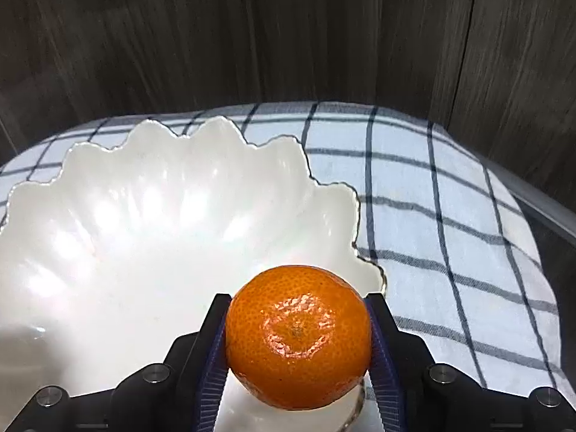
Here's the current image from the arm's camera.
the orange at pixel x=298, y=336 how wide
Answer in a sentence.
The width across the orange at pixel x=298, y=336 works out to 39 millimetres.

